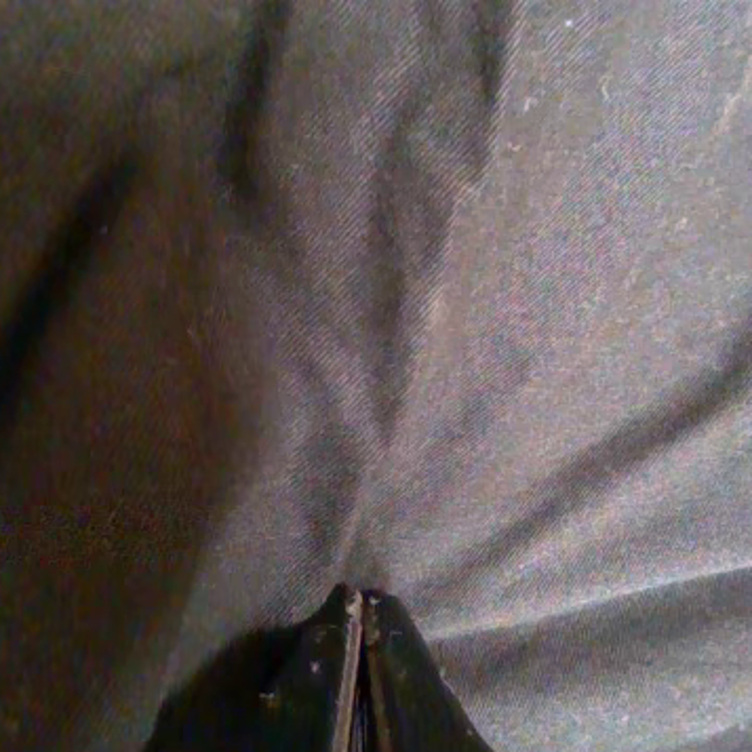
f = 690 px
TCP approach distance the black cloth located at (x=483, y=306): 1.1 in
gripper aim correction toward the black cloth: right: 0.7 in, up: 1.4 in
